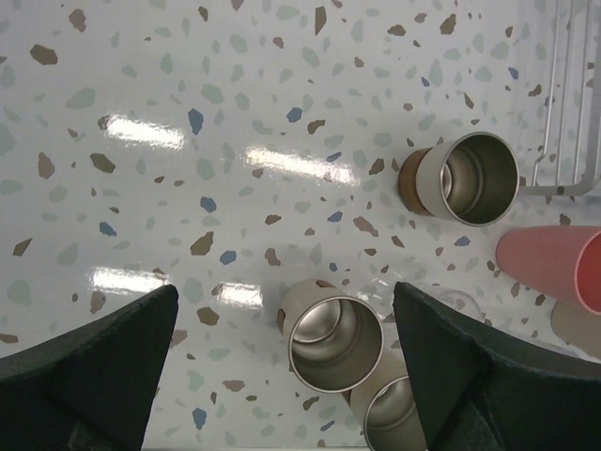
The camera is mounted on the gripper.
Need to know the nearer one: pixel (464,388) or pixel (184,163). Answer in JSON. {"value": "pixel (464,388)"}
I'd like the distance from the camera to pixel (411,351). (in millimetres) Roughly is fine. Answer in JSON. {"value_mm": 125}
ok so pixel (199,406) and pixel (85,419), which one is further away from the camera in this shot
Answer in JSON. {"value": "pixel (199,406)"}
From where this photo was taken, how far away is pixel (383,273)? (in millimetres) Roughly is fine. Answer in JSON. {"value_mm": 377}
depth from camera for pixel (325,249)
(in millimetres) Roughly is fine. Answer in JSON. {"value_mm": 359}
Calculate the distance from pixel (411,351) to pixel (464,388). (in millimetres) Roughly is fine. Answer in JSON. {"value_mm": 39}
